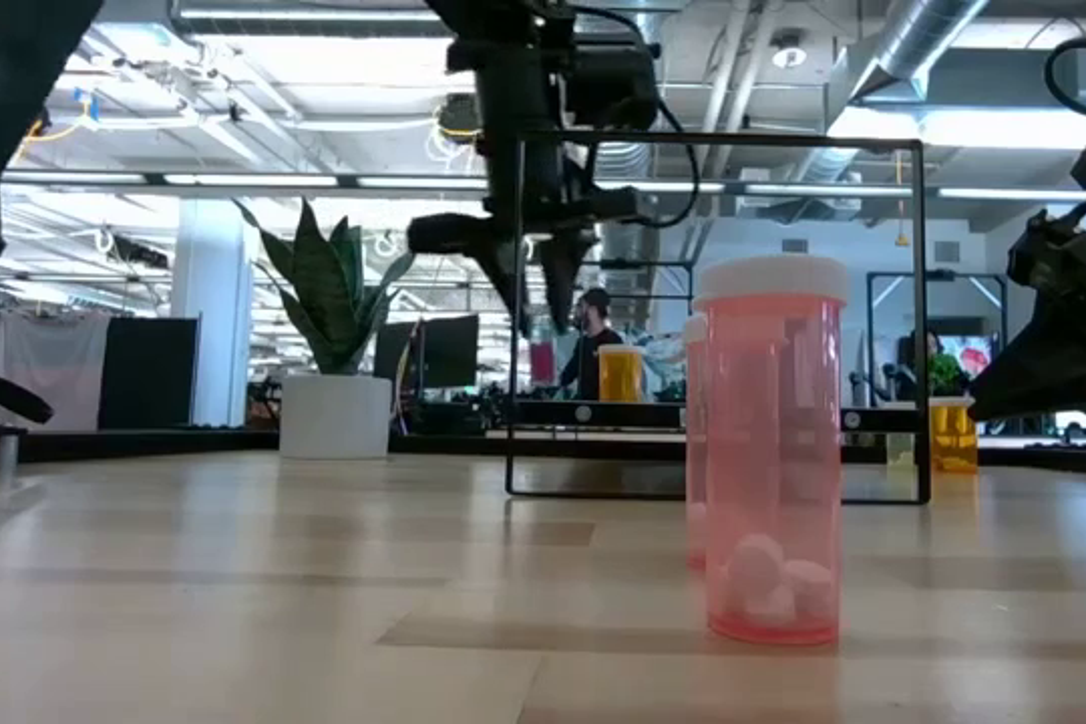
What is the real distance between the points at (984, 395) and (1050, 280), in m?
0.111
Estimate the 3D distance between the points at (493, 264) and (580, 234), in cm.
6.9
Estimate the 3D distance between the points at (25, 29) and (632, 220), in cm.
38.3
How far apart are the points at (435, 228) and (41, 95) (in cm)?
25.2
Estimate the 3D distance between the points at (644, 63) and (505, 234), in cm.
16.4
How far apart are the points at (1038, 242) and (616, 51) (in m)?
0.325
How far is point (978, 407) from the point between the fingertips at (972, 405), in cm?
2.5
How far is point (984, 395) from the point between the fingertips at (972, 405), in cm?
3.1
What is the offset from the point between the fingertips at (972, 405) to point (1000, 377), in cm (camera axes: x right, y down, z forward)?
0.0, -2.0, -3.3
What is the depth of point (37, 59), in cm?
40.3
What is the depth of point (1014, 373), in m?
0.408
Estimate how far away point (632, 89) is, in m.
0.488
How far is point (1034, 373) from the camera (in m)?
0.401
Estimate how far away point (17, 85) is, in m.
0.397
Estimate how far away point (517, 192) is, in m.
0.471
